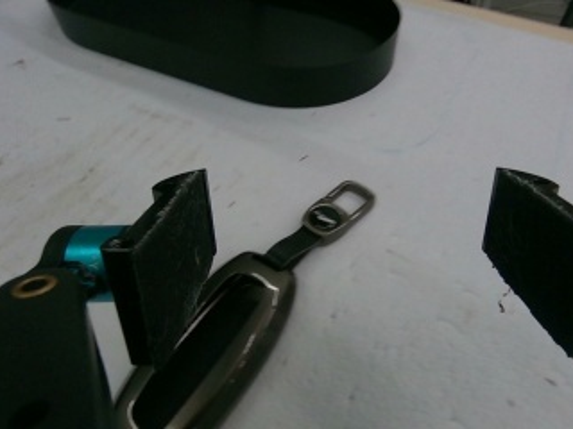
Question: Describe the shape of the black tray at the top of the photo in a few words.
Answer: Elongated with rounded ends

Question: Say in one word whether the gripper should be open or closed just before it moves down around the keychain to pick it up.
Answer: Open

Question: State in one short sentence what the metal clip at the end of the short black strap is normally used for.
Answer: It is used to attach keys or hook onto something like a key ring or bag.

Question: Quick one: depth of the dark key fob at (208, 349)? Answer in cm. Round it.
Answer: 15

